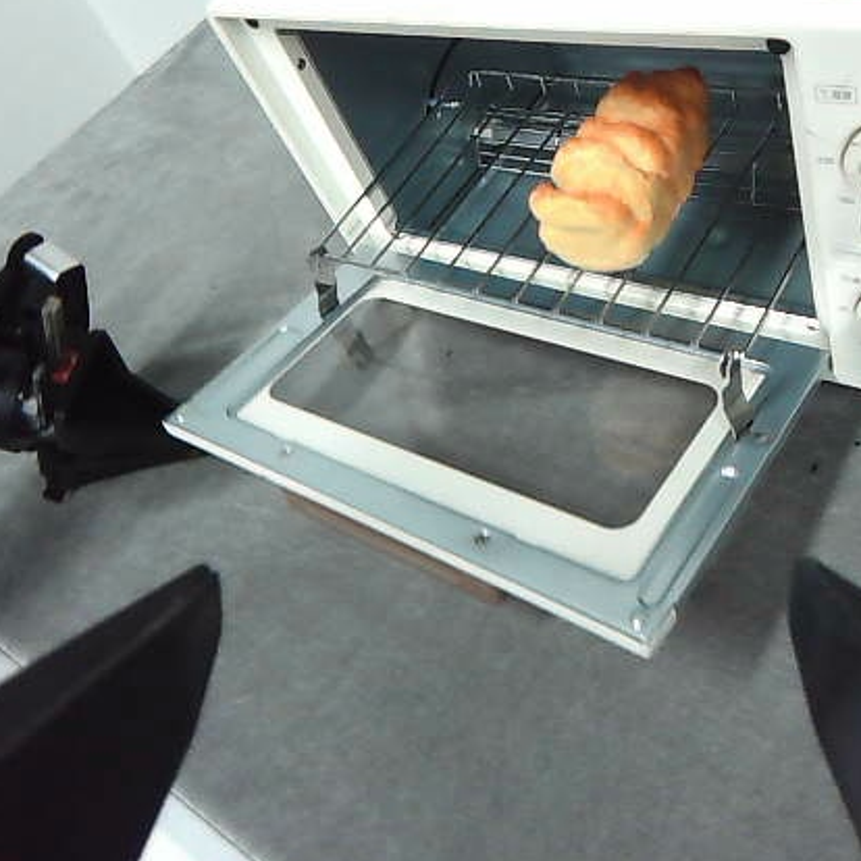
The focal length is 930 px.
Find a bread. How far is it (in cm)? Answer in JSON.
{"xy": [622, 177], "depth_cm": 40.0}
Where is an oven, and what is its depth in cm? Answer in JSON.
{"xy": [558, 427], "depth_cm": 48.2}
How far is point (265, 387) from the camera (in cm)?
51.5
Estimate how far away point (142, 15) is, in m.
1.45
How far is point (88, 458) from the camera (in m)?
0.53
